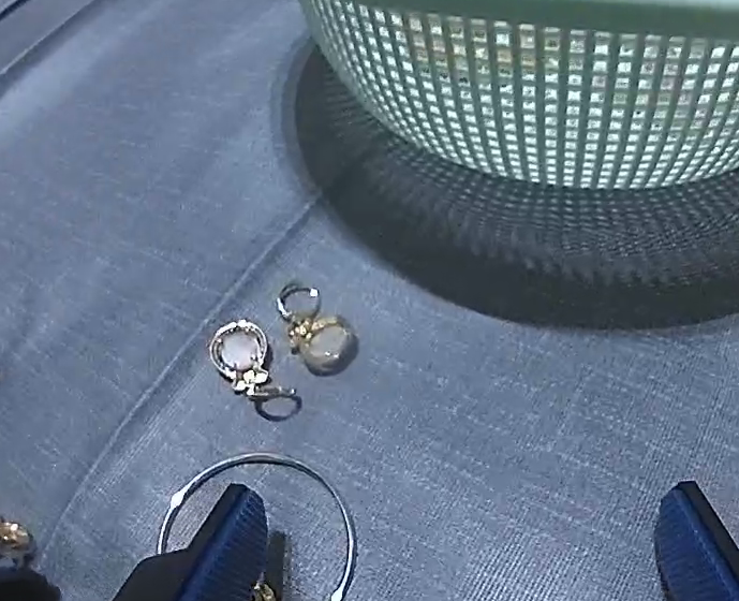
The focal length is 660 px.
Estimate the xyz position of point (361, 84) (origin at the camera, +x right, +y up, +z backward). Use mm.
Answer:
(-3, 57, -167)

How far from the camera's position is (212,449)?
14.7cm

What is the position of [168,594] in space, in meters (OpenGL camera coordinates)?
(-0.029, -0.040, -0.083)

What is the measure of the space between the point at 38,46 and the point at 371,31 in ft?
0.73

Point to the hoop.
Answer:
[338, 532]

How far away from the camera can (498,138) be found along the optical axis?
150mm

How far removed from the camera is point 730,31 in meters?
0.09

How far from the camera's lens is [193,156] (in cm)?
21.2

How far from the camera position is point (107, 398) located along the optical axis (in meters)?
0.16

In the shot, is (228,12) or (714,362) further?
(228,12)

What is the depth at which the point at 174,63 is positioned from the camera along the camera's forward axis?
9.93 inches

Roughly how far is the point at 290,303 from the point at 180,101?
113 millimetres

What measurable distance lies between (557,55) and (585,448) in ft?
0.26

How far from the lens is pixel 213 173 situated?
8.05 inches

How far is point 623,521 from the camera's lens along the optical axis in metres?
0.12

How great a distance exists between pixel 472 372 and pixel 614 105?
0.218 feet

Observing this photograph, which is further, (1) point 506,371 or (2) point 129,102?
(2) point 129,102

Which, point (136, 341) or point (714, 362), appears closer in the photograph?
point (714, 362)
